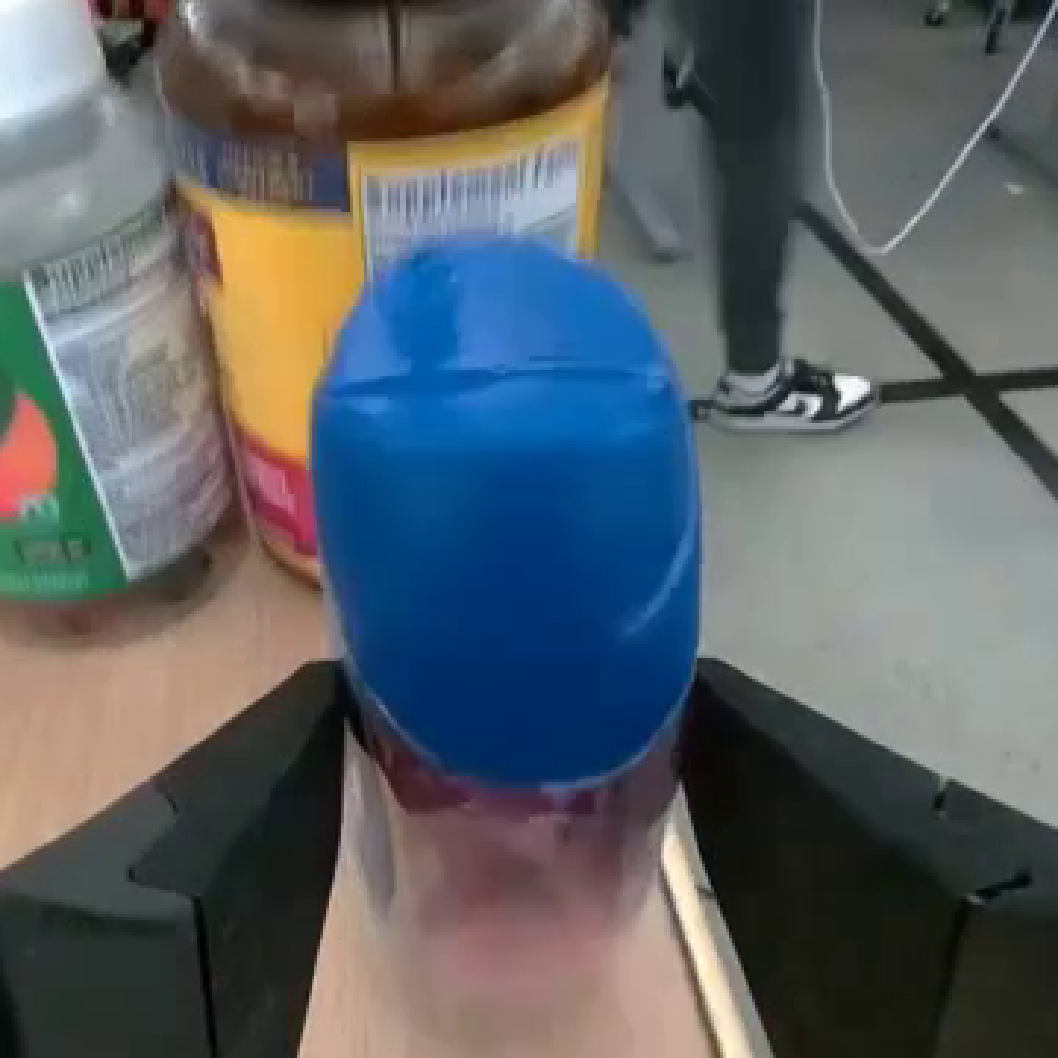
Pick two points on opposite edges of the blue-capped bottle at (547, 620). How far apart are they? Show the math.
Real size ≈ 3.4 cm
Endpoints: (346, 645), (696, 602)
Size in pixels = √((696 - 346)² + (645 - 602)²) = 353 px
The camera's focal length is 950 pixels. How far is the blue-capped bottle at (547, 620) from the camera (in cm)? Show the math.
Distance from the camera = focal length · real size / size in pixels = 950 · 3.4 / 353 = 9.2 cm
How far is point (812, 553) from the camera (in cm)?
149.7
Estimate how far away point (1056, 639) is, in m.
1.345
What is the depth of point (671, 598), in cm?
9.0
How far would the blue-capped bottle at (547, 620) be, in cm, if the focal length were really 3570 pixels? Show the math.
Distance from the camera = focal length · real size / size in pixels = 3570 · 3.4 / 353 = 34.4 cm
